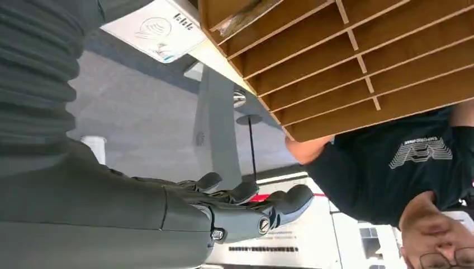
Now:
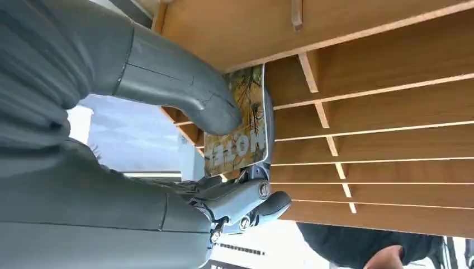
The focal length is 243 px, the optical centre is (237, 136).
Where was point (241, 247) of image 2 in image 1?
[272, 247]
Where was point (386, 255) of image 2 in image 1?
[418, 202]
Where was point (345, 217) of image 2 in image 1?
[367, 121]
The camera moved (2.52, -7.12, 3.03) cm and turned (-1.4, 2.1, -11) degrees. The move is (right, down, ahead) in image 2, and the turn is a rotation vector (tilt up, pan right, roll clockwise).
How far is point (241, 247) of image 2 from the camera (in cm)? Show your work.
In image 1: (272, 247)
Lens distortion: small
Corrected for the turn = (272, 247) rotated by (1.4, -2.1, 11) degrees = (242, 243)
Parallax in y = 243 − 247 = -4 px, too small to triangulate
Depth by eye ≈ 558.8 cm
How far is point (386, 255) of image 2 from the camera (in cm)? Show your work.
In image 1: (418, 202)
Lens distortion: small
Corrected for the turn = (418, 202) rotated by (1.4, -2.1, 11) degrees = (389, 225)
Parallax in y = 225 − 255 = -30 px
Pixels from centre = 225 − 136 = 89 px
Depth = (focal length × move down − pixels from centre × move ahead) / parallax = (243 × (-7.12) − 89 × 3.03) / (-30) = (-1730.16 − 269.67) / (-30) = -1999.83 / (-30) = 66.7 cm
